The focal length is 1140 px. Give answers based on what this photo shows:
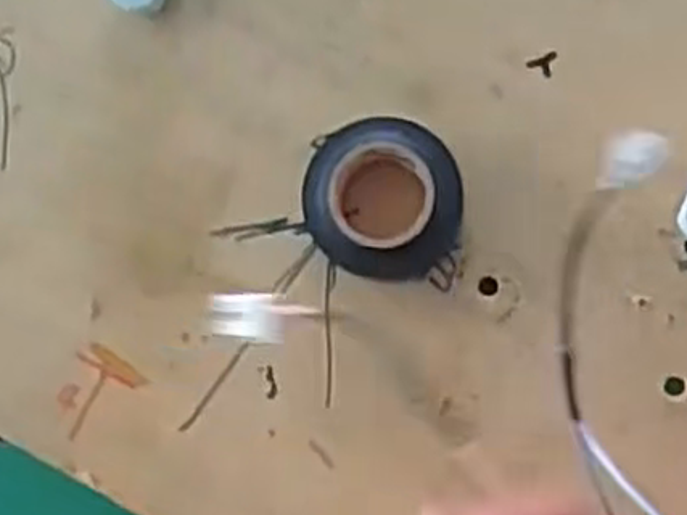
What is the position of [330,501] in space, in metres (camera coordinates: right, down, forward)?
(-0.005, 0.088, 0.406)

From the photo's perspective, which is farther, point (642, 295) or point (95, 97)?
point (95, 97)

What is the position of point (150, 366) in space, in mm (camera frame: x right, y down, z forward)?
(-70, 40, 419)

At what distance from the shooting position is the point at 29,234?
1.424 feet

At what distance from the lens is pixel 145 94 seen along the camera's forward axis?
436mm

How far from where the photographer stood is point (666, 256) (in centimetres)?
40.0

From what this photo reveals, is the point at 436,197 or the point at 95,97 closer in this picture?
the point at 436,197

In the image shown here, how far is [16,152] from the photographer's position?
0.439m

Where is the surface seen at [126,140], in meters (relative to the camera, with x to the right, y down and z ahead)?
(-0.081, -0.044, 0.435)

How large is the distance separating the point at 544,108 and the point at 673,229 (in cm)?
6.4

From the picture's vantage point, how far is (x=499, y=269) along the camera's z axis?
1.338ft

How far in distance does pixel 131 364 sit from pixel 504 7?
0.624 ft

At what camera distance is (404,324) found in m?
0.409

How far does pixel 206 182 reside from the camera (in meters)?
0.428

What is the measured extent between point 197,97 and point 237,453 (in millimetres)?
133

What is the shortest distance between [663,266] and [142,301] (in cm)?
19.0

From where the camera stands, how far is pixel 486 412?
398 mm

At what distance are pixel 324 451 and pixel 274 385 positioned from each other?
0.030m

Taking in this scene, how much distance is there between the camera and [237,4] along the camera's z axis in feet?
1.426

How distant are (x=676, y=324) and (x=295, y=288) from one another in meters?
0.137

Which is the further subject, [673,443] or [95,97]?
[95,97]
